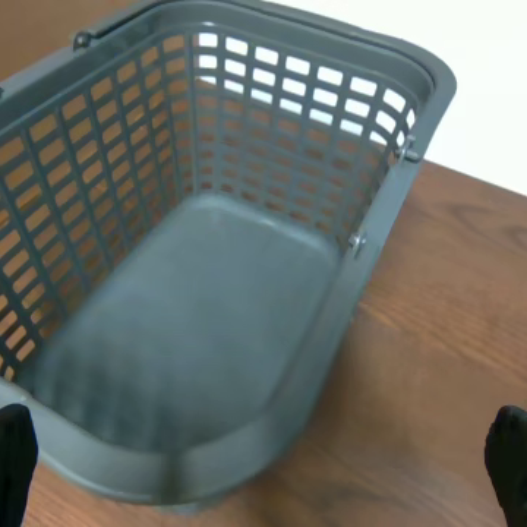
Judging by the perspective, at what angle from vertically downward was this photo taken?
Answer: roughly 40 degrees
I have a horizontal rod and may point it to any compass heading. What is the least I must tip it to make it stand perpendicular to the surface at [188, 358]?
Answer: roughly 88 degrees
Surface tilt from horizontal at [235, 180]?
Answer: roughly 86 degrees
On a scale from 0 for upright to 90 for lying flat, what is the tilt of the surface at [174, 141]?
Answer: roughly 3 degrees
